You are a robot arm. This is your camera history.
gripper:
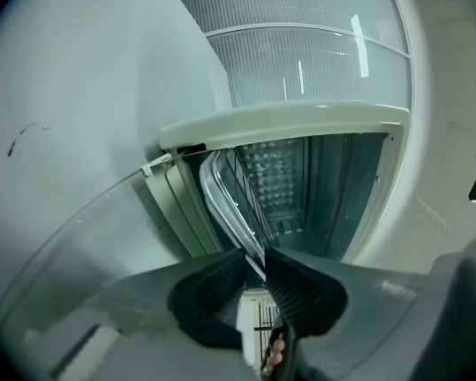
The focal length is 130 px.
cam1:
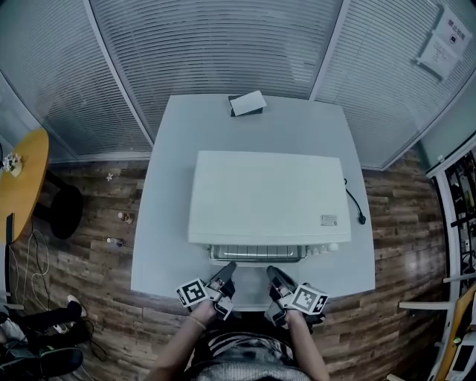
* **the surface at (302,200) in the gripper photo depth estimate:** 14.8 in
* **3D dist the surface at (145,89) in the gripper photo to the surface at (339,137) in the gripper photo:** 10.5 in
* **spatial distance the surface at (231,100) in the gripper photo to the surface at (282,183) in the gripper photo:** 24.5 in
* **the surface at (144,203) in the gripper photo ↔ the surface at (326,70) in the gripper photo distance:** 43.3 in
